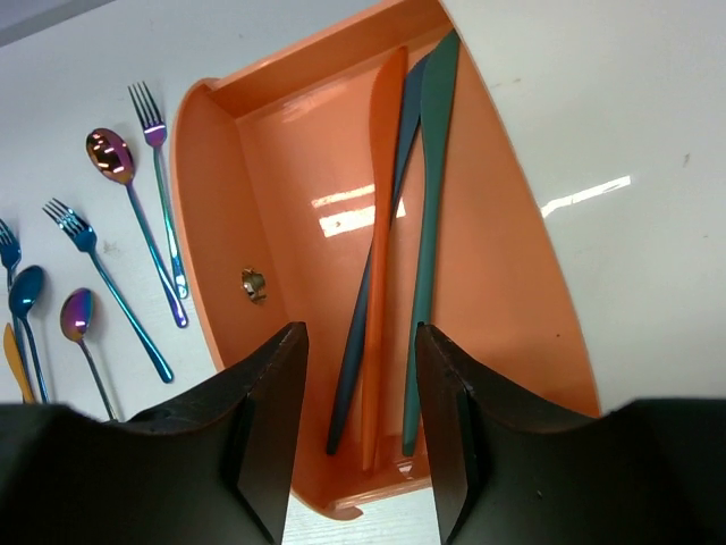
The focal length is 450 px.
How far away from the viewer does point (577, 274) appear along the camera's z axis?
115 mm

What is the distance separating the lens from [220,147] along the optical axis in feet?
0.636

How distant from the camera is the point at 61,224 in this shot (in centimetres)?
43.7

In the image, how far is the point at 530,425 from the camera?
0.208 ft

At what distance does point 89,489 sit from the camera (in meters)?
0.041

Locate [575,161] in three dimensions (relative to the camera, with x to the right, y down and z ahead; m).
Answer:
(0.056, -0.028, 0.115)

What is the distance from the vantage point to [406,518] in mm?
354

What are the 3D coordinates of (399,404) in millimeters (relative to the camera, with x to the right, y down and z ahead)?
(18, 58, 192)

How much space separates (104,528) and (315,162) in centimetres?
18.5

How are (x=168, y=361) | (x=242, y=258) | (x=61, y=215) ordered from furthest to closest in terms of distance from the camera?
(x=61, y=215) → (x=168, y=361) → (x=242, y=258)

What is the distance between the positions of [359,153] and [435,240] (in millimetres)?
54

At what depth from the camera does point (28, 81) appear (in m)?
0.471

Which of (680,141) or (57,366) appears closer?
(680,141)

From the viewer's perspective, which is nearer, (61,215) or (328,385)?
(328,385)

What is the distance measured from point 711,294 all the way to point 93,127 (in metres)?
0.514

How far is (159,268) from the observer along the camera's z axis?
41.8 cm

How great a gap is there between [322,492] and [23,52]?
56.0 centimetres

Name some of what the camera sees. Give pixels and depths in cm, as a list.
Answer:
- orange drawer [216,227]: 16.6 cm
- small gold knob [252,284]: 18.0 cm
- white cabinet [590,136]: 11.4 cm
